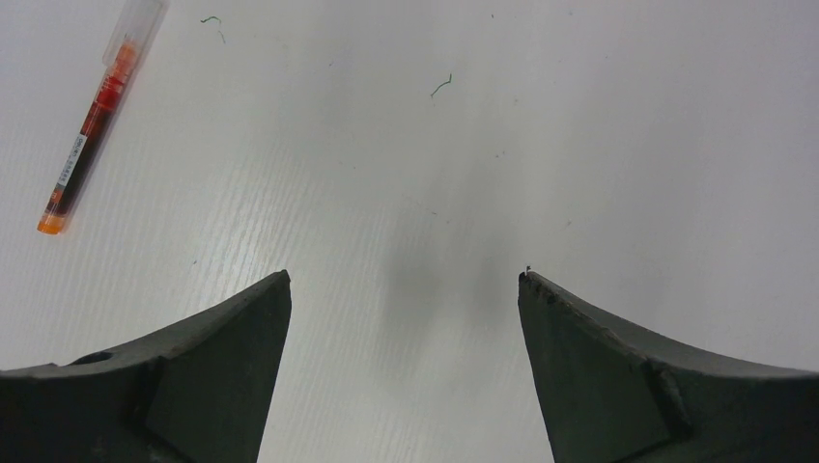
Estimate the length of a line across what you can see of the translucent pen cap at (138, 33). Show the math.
Actual size ≈ 2.0 cm
Edges: (117, 25), (150, 39)
Size in pixels = √((150 - 117)² + (39 - 25)²) = 36 px
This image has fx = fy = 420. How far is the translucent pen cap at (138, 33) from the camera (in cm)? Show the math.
Distance from the camera = focal length × actual size / size in pixels = 420 × 2.0 / 36 = 23.3 cm
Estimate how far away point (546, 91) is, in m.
0.23
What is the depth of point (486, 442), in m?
0.24
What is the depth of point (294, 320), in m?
0.23
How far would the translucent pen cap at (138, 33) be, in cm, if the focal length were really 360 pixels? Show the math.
Distance from the camera = focal length × actual size / size in pixels = 360 × 2.0 / 36 = 20.0 cm
